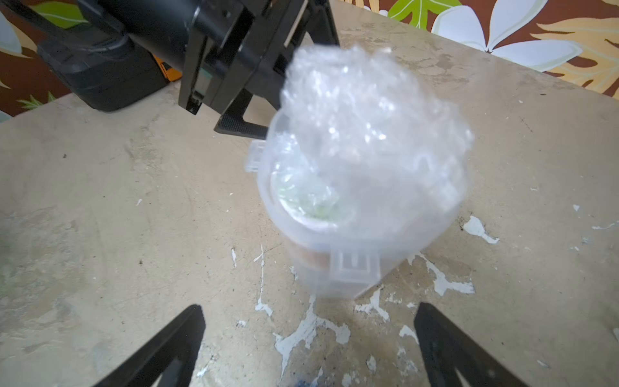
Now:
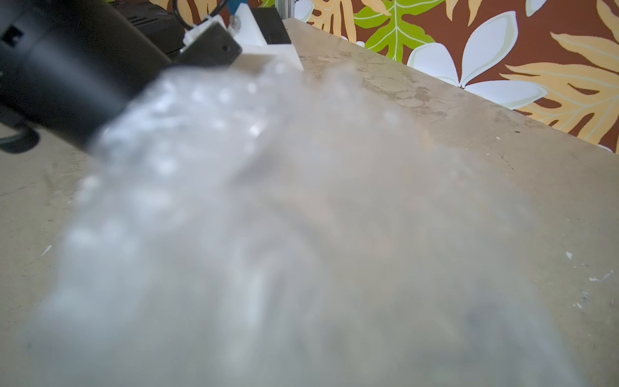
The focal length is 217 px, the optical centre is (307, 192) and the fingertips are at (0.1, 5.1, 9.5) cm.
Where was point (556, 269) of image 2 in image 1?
[560, 218]
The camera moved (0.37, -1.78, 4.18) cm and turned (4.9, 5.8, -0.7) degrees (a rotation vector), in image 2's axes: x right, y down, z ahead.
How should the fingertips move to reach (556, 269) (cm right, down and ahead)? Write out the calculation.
Match in image 1: (560, 218)
Lens distortion: small
Without the rotation = (560, 218) rotated by (-4.9, -5.8, 0.7) degrees = (516, 236)
Parallax in x = 516 − 556 = -40 px
Pixels from centre = 516 − 307 = 209 px
Depth = (focal length × move right − pixels from centre × move ahead) / parallax = (217 × 0.37 − 209 × 4.18) / (-40) = (80.29 − 873.62) / (-40) = -793.33 / (-40) = 19.8 cm
Right of the camera ≈ 22.8 cm
Down from the camera ≈ 6.6 cm
From the fingertips = (right, down, depth) − fingertips = (22.8, 6.6, 19.8) − (0.1, 5.1, 9.5) = (22.7, 1.5, 10.3) cm
Would the fingertips close on that exact spot? no
